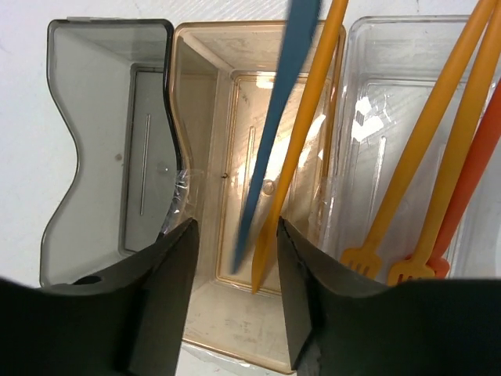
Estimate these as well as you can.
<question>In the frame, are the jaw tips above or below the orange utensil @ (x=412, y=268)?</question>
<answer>Above.</answer>
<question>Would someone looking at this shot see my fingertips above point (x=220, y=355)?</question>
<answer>Yes.</answer>
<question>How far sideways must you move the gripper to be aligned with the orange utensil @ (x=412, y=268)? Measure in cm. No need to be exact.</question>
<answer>Right 10 cm.</answer>
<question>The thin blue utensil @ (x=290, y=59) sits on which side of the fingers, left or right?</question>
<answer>Right.</answer>
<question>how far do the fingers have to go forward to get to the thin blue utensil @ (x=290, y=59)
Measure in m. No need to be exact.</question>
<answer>Around 0.05 m.</answer>
